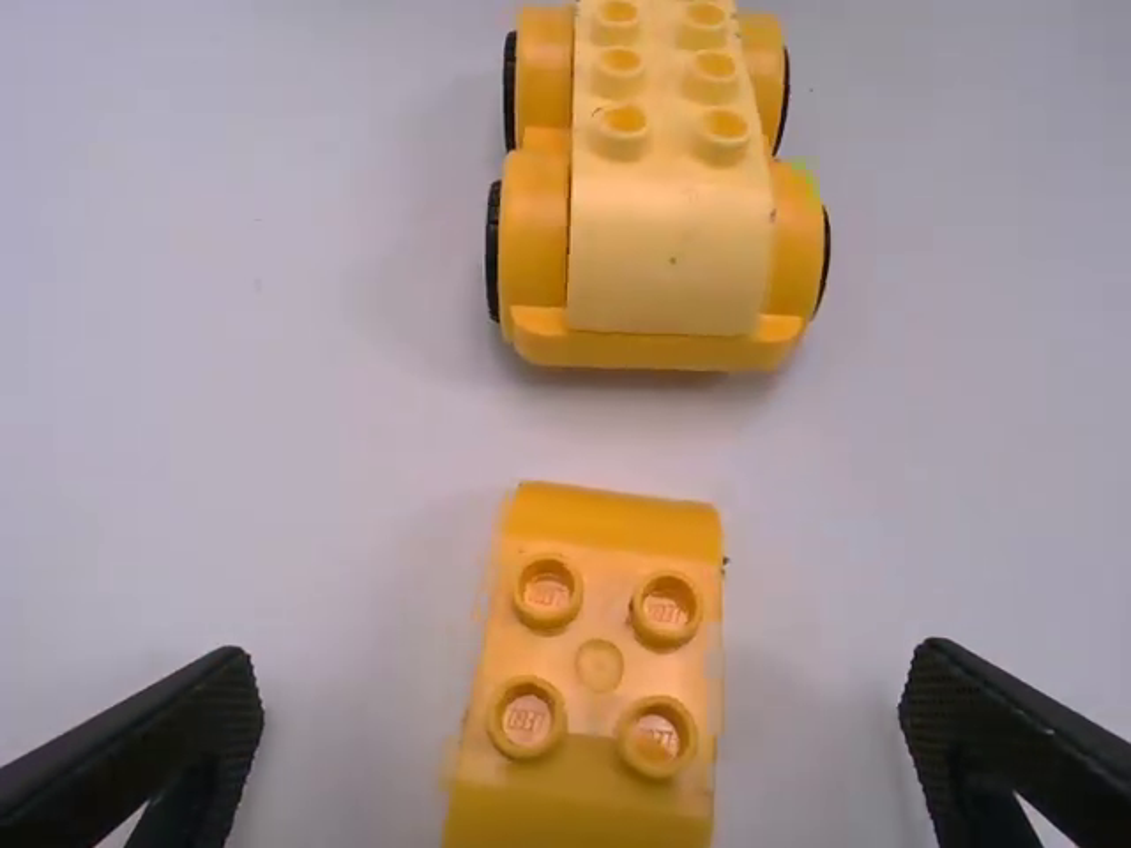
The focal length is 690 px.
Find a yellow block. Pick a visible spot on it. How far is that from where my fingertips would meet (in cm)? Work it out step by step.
Where the fingertips would meet: pixel (584, 681), depth ≈ 9.5 cm
Yellow block: pixel (594, 711), depth ≈ 8.6 cm
Forward = object depth - fingertip depth = 8.6 - 9.5 = -0.9 cm
Right of the fingertips ≈ 0.1 cm
Down from the fingertips ≈ 0.0 cm
Straight-line distance = sqrt(forward^2 + right^2 + down^2) = sqrt((-0.9)^2 + 0.1^2 + 0.0^2) = 0.9 cm
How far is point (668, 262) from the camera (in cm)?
10.9
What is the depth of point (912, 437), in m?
0.133
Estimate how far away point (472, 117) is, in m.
0.174
